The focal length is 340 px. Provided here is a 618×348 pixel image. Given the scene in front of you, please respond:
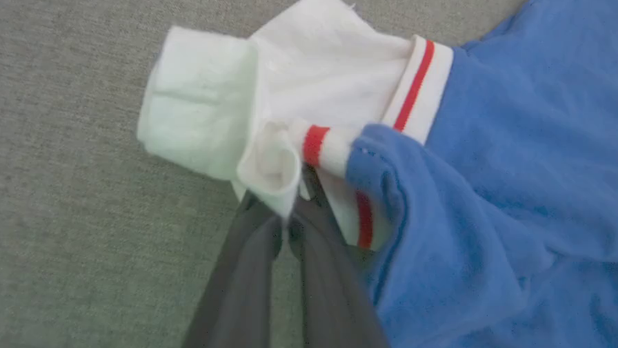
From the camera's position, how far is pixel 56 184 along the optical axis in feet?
0.345

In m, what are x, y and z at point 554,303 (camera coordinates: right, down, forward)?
(0.107, 0.056, 0.161)

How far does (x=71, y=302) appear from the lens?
0.338 feet

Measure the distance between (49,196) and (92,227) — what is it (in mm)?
18

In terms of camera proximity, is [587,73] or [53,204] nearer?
[53,204]

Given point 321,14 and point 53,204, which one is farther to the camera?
point 321,14

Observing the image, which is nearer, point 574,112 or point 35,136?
point 35,136

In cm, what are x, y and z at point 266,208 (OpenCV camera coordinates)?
(-1.0, 0.8, 8.2)

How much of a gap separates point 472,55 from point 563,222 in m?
0.085

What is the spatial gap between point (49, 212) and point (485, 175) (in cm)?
16.8

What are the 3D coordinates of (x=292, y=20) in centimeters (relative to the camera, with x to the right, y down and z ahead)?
(-0.7, -6.5, 13.6)

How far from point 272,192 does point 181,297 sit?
60mm

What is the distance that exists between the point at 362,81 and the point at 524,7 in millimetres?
127

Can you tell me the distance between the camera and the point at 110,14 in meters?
0.117

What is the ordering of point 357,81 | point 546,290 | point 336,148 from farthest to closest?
point 546,290, point 357,81, point 336,148

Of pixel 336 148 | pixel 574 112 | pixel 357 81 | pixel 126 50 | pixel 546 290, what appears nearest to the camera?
pixel 336 148

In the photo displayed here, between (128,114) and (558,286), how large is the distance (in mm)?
196

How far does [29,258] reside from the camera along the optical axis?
0.100 metres

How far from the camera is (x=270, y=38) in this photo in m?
0.134

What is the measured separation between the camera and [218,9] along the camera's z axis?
13.3 cm

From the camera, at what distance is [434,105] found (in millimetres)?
149

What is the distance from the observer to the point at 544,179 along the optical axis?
0.518 feet

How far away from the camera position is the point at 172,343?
11.2cm
